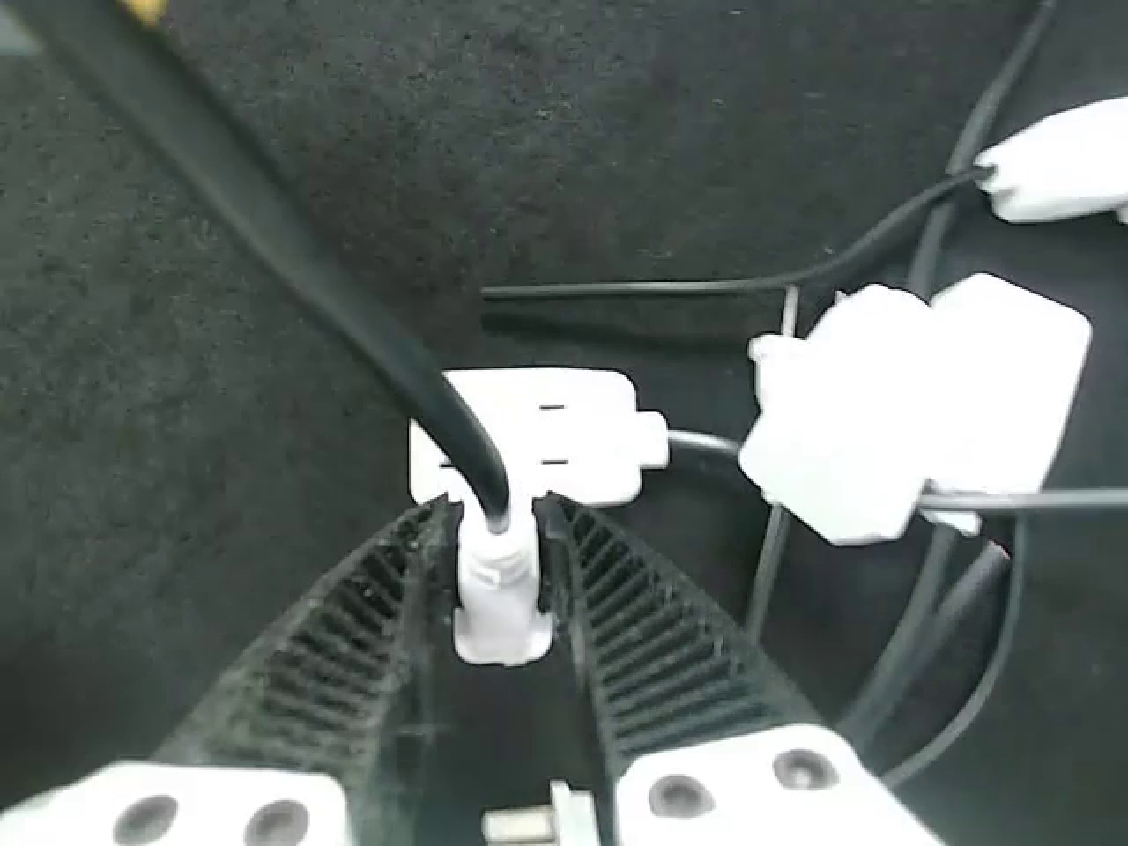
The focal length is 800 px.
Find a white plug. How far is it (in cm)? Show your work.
Position in the image: (1063, 168)
Edge pixels: (1052, 117), (1052, 219)
Apparent span = 219 − 117 = 102 px
True span ≈ 2.5 cm
Distance from the camera = focal length × true span ÷ apparent span = 800 × 2.5 ÷ 102 = 19.6 cm
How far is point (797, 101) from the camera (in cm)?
20.9
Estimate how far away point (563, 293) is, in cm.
19.6
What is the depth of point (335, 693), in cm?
8.9
